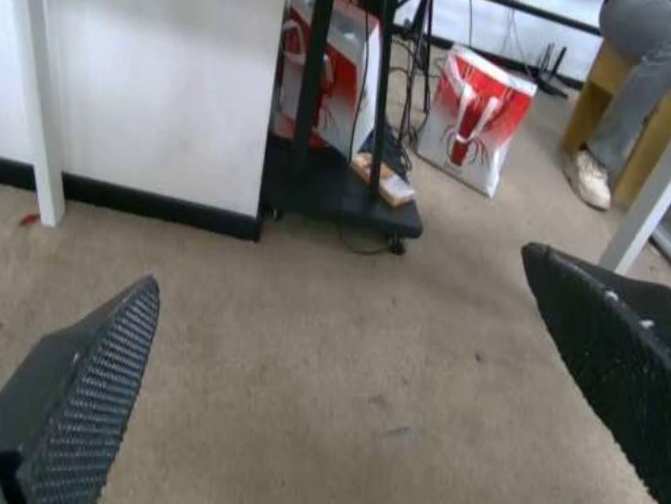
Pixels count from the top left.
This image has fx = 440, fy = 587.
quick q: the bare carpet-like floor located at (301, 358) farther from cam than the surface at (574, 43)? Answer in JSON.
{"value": false}
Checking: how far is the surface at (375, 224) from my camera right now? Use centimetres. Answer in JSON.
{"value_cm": 110.8}
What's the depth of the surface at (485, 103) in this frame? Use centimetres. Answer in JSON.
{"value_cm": 144.7}
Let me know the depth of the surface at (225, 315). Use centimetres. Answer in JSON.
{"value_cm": 85.2}
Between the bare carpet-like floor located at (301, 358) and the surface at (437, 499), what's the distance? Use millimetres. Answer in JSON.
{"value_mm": 292}
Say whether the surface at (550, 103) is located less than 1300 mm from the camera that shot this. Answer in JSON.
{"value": false}
